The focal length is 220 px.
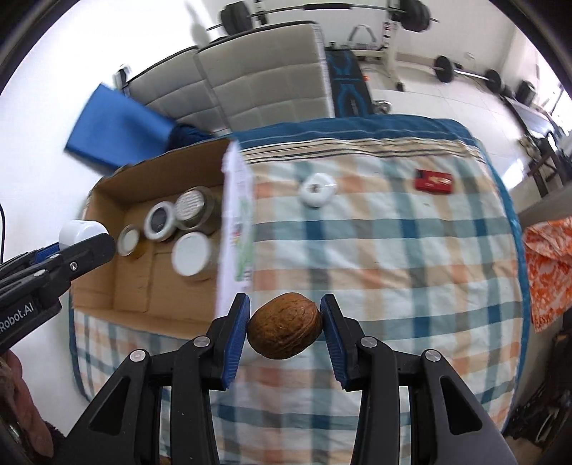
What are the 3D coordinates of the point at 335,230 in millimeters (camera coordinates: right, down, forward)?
(75, -18, 316)

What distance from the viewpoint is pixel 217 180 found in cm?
36.2

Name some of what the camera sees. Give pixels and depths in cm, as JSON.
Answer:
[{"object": "small red box", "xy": [434, 181], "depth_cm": 29.1}, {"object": "brown walnut", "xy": [285, 326], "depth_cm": 9.7}, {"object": "checked cloth", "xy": [392, 250], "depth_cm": 29.0}]

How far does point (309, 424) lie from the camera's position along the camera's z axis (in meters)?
0.238

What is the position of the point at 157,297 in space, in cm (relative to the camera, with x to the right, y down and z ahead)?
(-22.8, 9.8, 34.1)

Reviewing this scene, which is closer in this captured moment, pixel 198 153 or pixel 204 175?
pixel 198 153

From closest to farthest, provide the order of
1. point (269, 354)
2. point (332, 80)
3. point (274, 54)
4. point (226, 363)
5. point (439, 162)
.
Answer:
point (226, 363), point (269, 354), point (439, 162), point (274, 54), point (332, 80)

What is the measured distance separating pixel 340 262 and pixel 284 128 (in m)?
0.270

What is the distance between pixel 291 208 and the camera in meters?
0.340

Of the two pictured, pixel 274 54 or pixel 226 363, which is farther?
pixel 274 54

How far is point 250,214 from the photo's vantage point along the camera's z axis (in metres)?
0.326

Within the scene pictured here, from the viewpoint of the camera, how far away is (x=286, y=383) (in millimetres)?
266

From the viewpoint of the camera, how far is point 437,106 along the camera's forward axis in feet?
3.856

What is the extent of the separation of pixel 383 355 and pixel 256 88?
2.599ft

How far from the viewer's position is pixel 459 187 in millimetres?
277

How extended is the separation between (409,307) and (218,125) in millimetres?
945

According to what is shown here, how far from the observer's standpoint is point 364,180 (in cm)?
32.5

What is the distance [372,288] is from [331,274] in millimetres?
62
